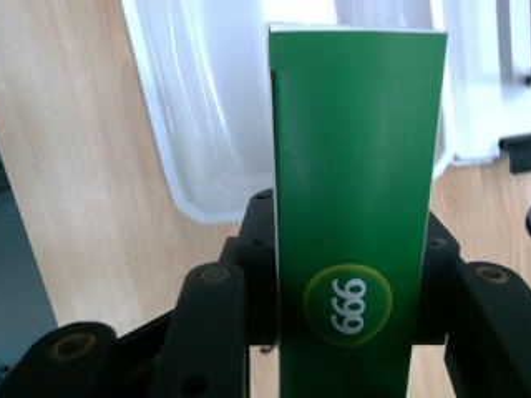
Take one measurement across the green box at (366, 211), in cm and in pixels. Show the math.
Real size ≈ 2.9 cm
Opposite edges: (276, 211), (427, 211)
Size in the image = 427 − 276 = 151 px
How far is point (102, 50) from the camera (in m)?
0.313
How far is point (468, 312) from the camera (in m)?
0.068
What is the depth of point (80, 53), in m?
0.312
